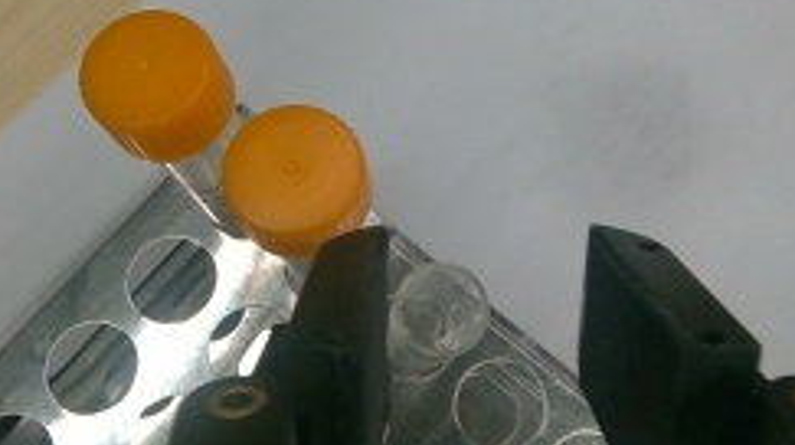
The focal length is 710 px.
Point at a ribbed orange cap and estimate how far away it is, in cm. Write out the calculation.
Location: (155, 73)
Edges: (103, 30), (212, 139)
Span in the image = √((212 − 103)² + (139 − 30)²) = 154 px
Actual span ≈ 2.2 cm
Distance = focal length × actual span ÷ span in the image = 710 × 2.2 ÷ 154 = 10.1 cm
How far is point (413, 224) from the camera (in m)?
0.23
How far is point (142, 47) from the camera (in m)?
0.10
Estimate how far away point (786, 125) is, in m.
0.25
